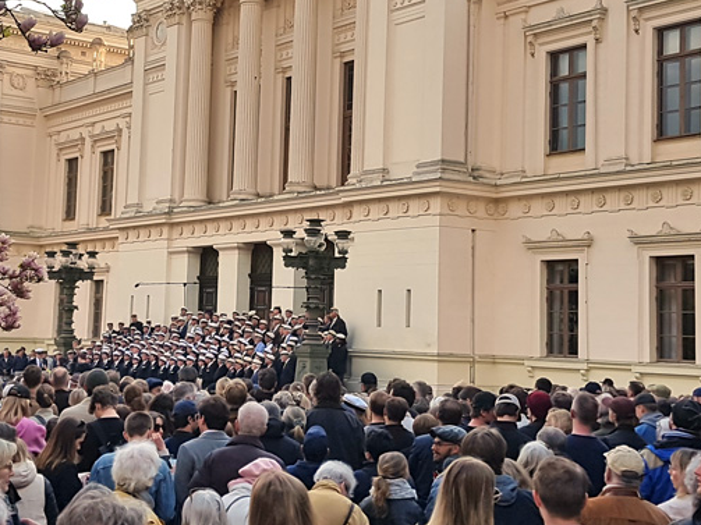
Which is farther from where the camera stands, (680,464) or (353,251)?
(353,251)

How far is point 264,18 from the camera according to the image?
30.9m

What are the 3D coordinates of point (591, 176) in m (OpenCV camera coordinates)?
(4.87, -1.77, 23.66)

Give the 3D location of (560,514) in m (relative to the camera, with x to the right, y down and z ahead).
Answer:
(0.79, 0.96, 4.45)

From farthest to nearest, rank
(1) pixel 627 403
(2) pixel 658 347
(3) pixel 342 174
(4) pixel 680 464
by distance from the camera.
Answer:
(3) pixel 342 174
(2) pixel 658 347
(1) pixel 627 403
(4) pixel 680 464

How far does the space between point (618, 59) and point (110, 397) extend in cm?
1811

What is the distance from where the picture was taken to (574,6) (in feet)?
80.9

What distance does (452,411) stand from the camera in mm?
7671

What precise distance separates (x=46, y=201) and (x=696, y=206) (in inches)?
1049

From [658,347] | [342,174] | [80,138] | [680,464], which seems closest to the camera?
[680,464]

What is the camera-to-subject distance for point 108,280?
1425 inches

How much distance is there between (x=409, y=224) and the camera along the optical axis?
2531 cm

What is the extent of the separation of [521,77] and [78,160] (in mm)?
20336

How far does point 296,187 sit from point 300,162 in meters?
0.69

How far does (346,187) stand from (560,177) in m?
5.23

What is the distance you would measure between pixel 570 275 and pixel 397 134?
16.3 feet

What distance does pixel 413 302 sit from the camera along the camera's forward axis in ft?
82.4

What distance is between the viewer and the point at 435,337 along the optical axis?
968 inches

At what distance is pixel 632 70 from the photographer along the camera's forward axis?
932 inches

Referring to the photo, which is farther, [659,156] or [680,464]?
[659,156]

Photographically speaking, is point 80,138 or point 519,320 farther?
point 80,138

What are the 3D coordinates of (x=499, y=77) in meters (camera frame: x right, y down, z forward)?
(3.34, -4.19, 26.01)

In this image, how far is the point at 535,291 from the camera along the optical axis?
979 inches
